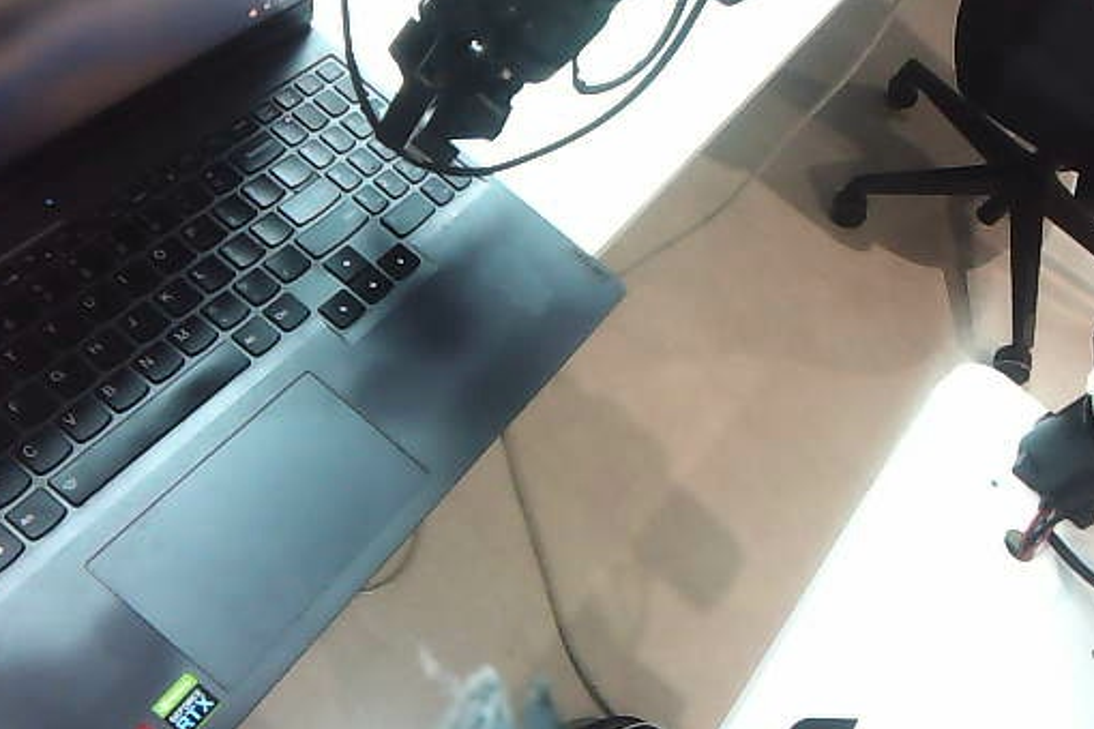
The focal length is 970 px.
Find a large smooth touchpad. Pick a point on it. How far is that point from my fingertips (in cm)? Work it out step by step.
Where the fingertips would meet: at (515, 712), depth ≈ 9.5 cm
Large smooth touchpad: at (237, 549), depth ≈ 40.3 cm
Ahead = object depth − fingertip depth = 40.3 − 9.5 = 30.8 cm
Right of the fingertips ≈ -14.5 cm
Down from the fingertips ≈ 5.6 cm
Distance = √(ahead² + right² + down²) = √(30.8² + (-14.5)² + 5.6²) = 34.5 cm
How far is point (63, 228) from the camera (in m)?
0.446
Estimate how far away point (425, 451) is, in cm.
45.4
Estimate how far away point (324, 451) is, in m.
0.438
